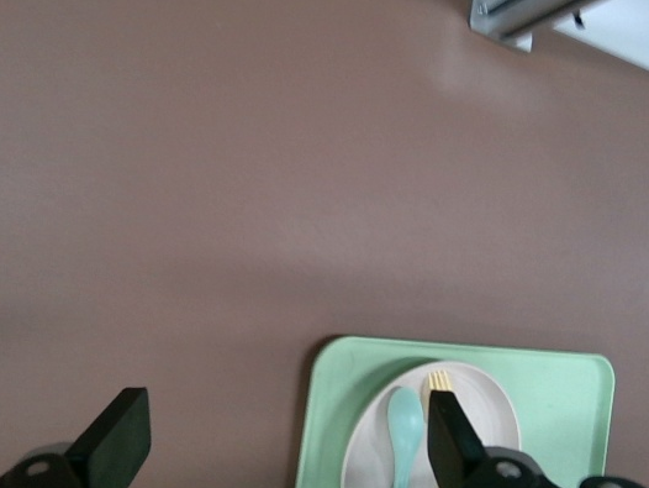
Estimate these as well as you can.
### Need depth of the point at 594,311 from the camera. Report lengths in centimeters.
54.2cm

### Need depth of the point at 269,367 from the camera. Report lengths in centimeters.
40.1cm

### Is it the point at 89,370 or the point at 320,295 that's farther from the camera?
the point at 320,295

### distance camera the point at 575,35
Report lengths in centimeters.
51.8cm

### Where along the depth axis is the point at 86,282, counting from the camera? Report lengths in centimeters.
34.6cm

